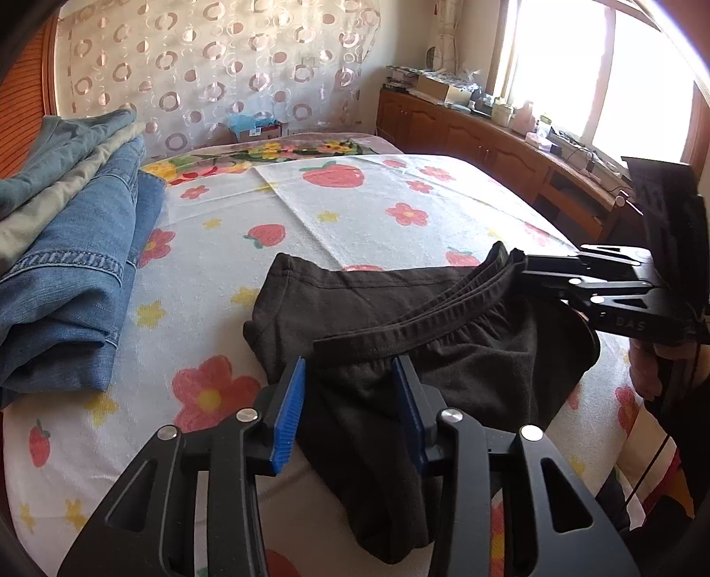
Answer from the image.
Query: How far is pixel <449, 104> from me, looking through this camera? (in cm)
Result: 129.2
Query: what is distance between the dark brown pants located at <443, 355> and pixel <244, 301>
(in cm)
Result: 12.8
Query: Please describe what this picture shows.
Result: The picture shows black grippers around a dark garment on a white cloth patterned with flowers and strawberries, with other clothing at the left and a wooden cabinet beneath a window in the background.
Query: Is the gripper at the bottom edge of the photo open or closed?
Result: The gripper at the bottom edge is open.
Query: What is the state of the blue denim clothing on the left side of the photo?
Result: The blue denim clothing is folded.
